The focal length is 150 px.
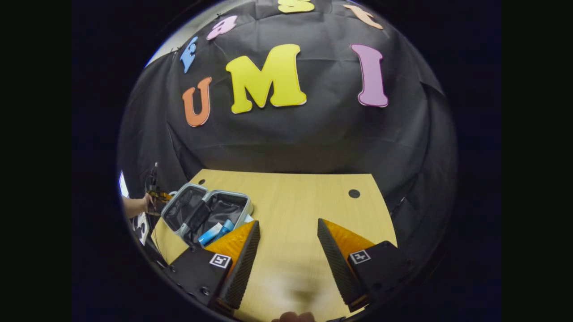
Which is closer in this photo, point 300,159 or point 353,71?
point 353,71

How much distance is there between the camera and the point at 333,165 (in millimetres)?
689

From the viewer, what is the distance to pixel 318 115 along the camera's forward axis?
0.537m

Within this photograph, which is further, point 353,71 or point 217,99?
point 217,99

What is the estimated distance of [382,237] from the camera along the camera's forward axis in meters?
0.380

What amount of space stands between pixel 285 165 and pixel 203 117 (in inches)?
20.54

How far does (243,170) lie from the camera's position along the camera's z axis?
81.9 centimetres

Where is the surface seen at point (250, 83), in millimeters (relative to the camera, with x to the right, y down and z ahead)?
(-144, -430, 490)

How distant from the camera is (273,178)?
0.738m

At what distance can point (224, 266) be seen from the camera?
0.071 metres

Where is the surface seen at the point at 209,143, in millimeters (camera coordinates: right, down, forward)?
(-418, -193, 719)

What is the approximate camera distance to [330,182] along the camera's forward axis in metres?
0.666

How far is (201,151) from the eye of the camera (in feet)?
2.496

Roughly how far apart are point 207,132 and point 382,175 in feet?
3.193

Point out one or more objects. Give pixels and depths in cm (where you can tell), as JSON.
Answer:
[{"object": "pale blue suitcase", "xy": [245, 206]}, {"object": "wooden table", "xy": [304, 201], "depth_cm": 58.3}]

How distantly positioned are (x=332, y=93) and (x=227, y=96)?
454 mm

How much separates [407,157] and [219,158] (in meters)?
1.038
